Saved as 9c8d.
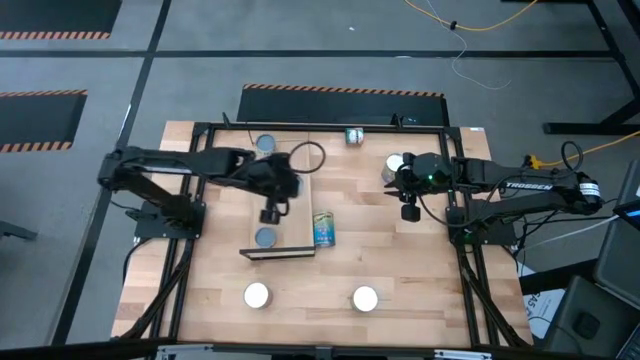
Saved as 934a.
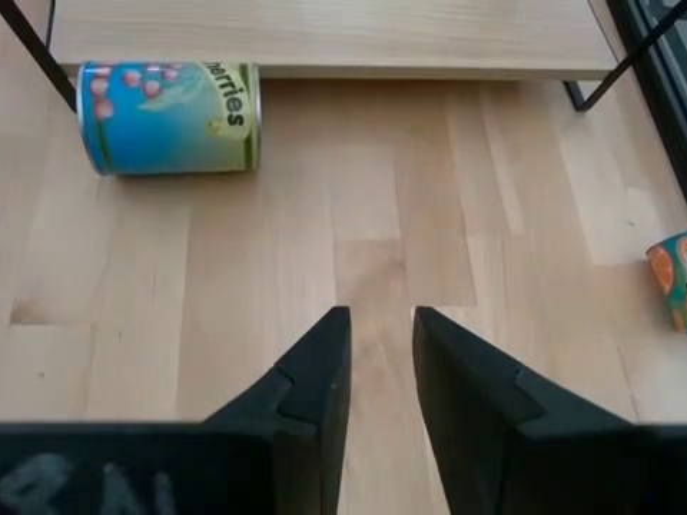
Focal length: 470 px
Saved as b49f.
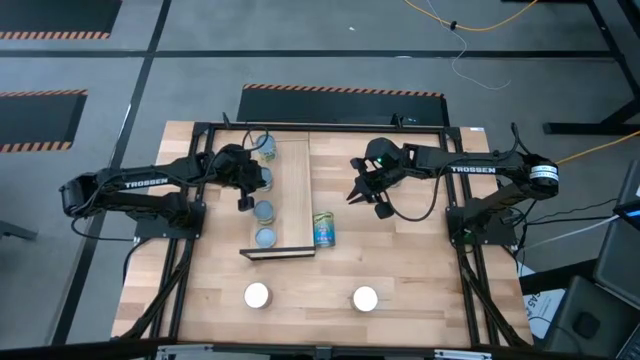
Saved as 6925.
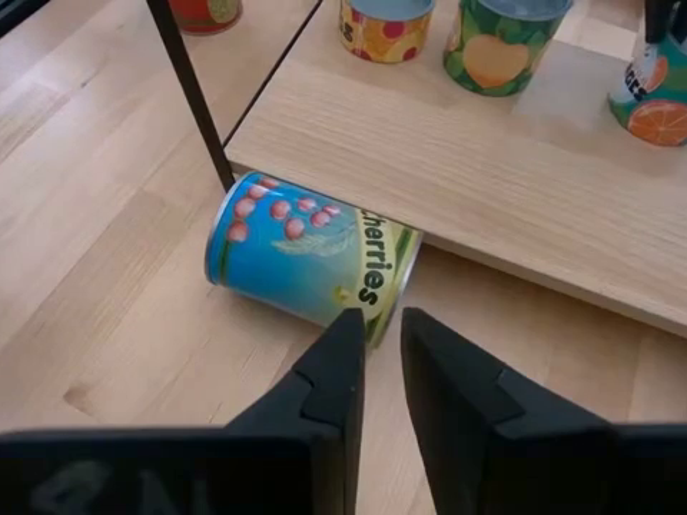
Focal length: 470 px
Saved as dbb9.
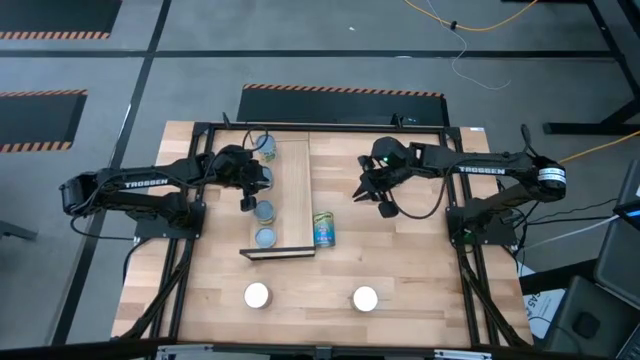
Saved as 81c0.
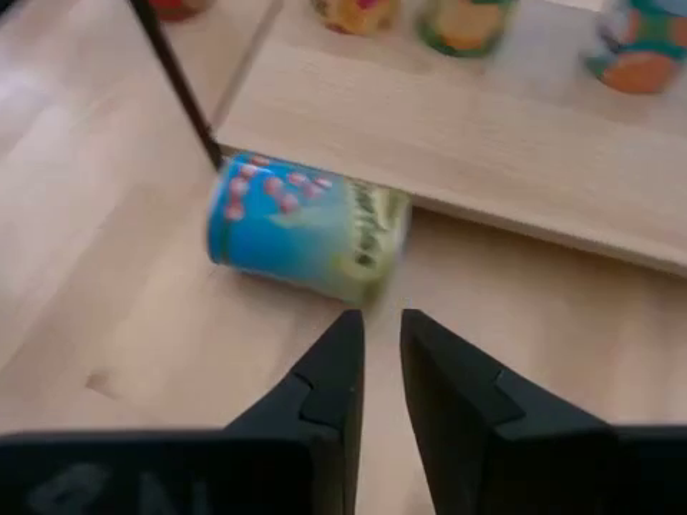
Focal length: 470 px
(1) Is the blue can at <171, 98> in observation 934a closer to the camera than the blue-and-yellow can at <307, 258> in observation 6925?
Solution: no
